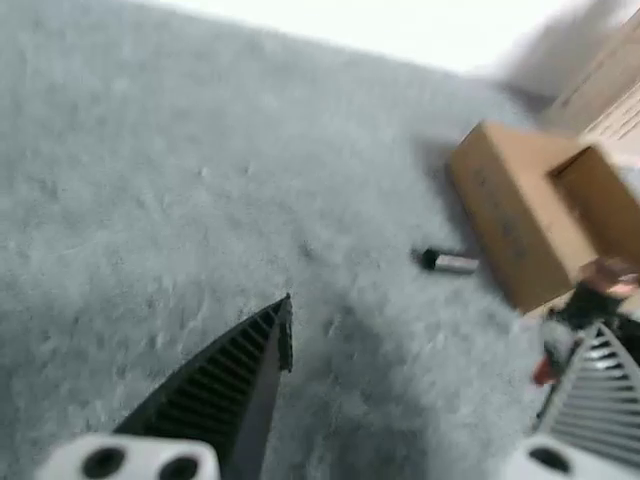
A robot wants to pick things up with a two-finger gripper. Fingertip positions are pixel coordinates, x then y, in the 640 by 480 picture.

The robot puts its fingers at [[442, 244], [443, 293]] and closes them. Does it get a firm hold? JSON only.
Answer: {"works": true}

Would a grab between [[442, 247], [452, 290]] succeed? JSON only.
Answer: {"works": true}

